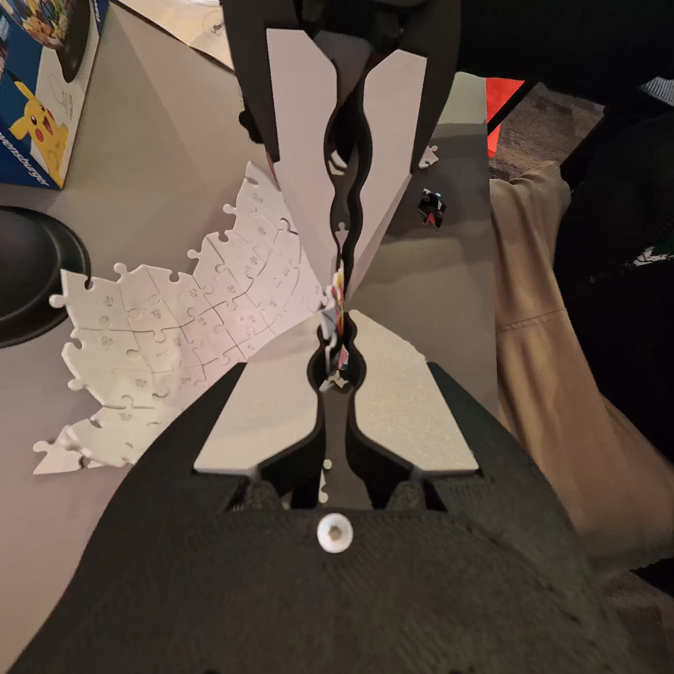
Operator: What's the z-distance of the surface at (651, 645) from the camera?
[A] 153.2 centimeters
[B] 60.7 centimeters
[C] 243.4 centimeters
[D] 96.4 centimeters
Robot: D
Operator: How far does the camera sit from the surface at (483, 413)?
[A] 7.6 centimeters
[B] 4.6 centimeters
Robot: A
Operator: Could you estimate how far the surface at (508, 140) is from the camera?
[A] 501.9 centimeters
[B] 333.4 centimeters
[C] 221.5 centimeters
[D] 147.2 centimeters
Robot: D
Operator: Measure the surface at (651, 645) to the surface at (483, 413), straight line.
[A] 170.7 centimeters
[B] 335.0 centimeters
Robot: A
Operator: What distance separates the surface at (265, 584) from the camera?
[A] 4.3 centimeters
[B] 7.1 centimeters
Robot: A
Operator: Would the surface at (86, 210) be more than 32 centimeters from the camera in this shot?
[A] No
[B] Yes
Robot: A
